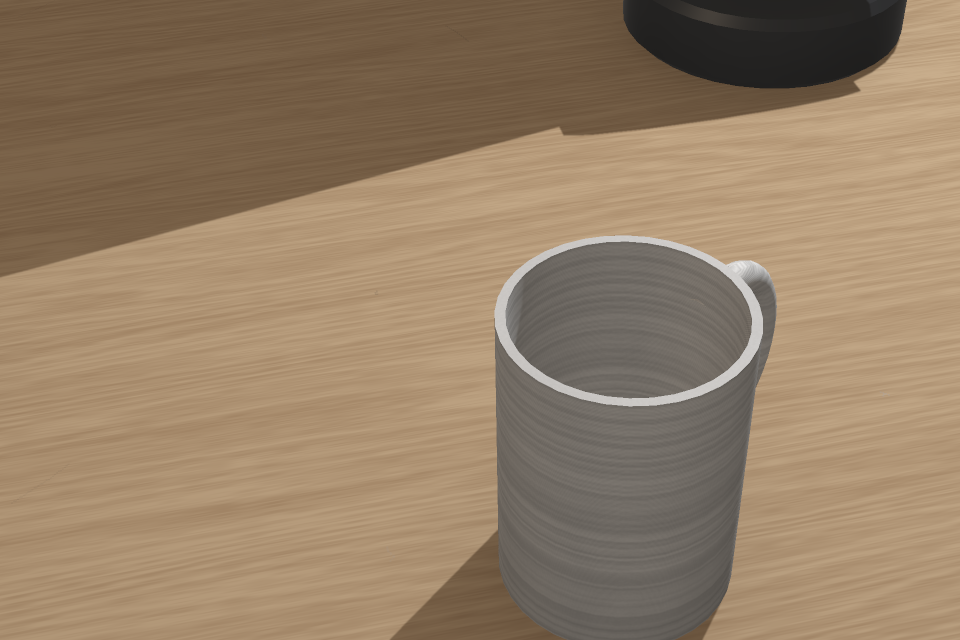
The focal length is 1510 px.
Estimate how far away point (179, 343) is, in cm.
55.8
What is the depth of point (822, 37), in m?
0.67
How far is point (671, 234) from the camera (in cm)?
60.4
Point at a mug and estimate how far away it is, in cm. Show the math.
Location: (617, 469)
Opposite edges: (497, 437), (748, 437)
Apparent size = 748 − 497 = 251 px
Real size ≈ 7.0 cm
Distance = focal length × real size ÷ apparent size = 1510 × 7.0 ÷ 251 = 42.1 cm
